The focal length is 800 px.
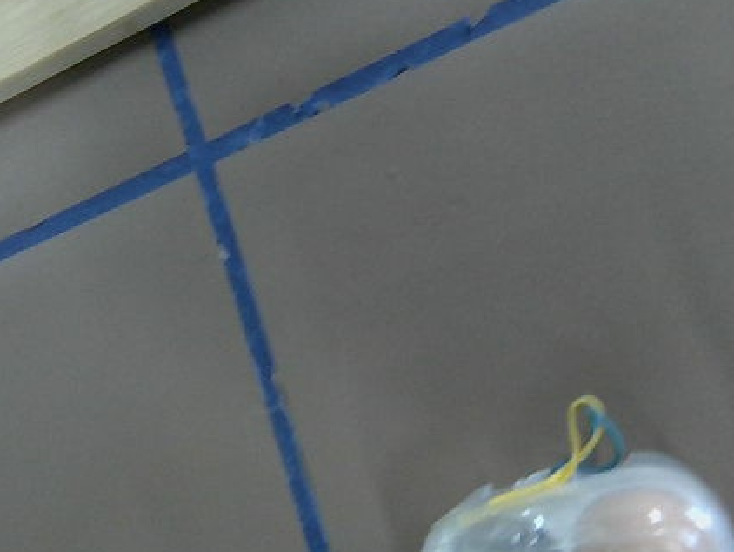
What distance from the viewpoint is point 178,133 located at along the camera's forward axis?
0.364 meters

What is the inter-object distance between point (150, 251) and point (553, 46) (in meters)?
0.198

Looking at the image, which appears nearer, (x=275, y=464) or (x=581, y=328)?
(x=581, y=328)

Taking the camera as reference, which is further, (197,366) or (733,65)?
(197,366)

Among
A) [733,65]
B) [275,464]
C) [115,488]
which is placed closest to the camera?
[733,65]

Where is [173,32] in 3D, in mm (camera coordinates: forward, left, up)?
(365, 90, 113)

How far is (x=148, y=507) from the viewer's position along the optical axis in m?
0.368

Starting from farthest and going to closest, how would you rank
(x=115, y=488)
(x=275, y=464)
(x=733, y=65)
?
(x=115, y=488)
(x=275, y=464)
(x=733, y=65)

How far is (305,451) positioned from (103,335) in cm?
11.3

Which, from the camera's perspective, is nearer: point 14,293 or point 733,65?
point 733,65

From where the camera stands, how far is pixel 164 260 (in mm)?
366

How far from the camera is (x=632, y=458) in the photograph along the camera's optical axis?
0.305 meters

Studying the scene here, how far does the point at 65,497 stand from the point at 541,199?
260 millimetres

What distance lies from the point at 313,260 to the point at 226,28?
0.370 ft

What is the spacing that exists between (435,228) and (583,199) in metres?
0.059

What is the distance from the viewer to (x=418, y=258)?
1.087ft

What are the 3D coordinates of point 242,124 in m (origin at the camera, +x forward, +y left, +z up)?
(0.355, 0.055, 0.068)

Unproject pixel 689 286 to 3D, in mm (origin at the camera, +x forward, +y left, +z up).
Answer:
(301, -118, -4)

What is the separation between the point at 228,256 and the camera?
357 millimetres

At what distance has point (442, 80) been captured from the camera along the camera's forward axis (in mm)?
329

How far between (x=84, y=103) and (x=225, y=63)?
7.7 centimetres

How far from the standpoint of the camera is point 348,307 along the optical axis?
1.115 ft

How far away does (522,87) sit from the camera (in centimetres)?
31.9
